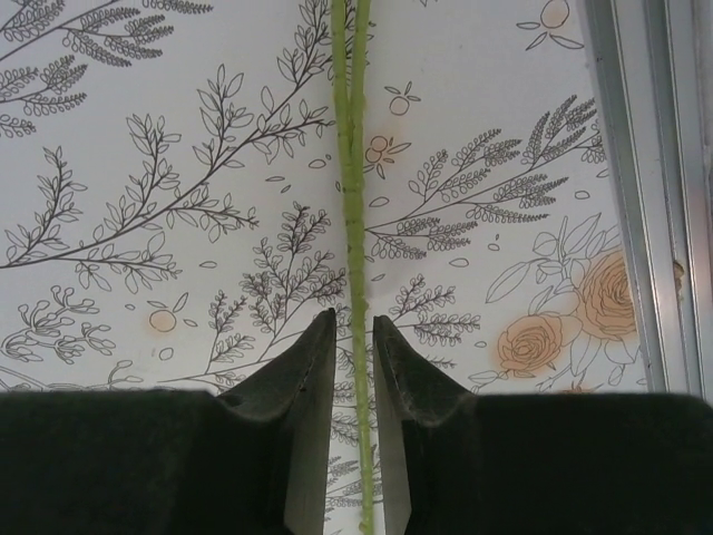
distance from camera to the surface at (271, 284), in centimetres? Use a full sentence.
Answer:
Seen from the camera, the surface at (271, 284) lies at a depth of 15.3 centimetres.
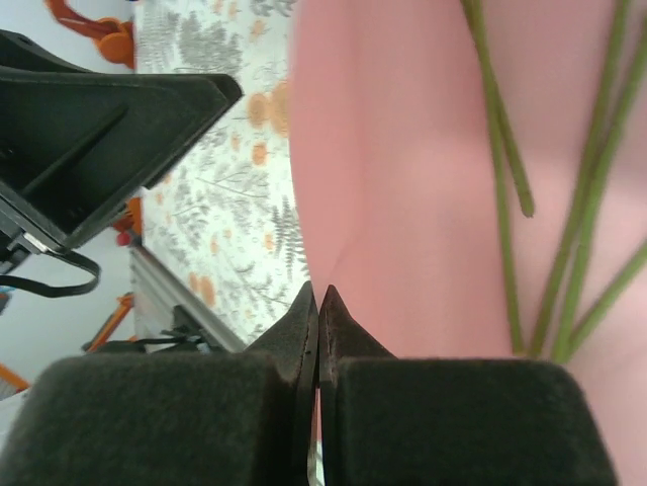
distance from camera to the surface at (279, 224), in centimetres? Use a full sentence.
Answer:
Seen from the camera, the surface at (279, 224) lies at a depth of 35.8 centimetres.
